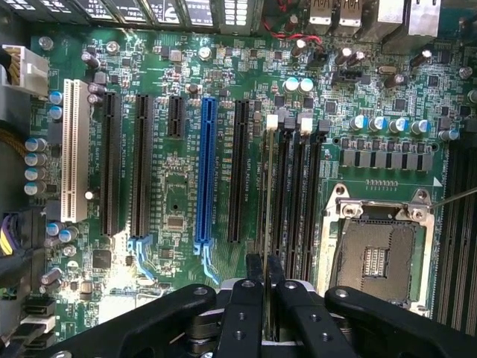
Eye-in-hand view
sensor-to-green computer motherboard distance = 7.5 inches.
